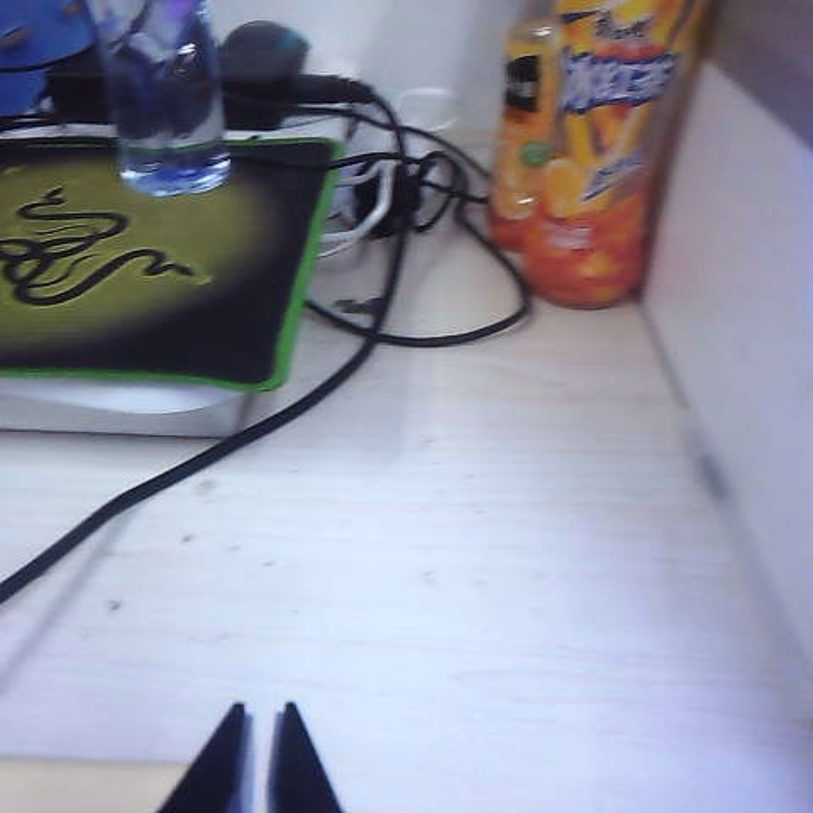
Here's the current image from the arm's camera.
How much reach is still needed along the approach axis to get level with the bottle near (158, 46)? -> Still 33.7 centimeters.
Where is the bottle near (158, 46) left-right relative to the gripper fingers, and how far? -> About 8.2 centimeters to the left, I think.
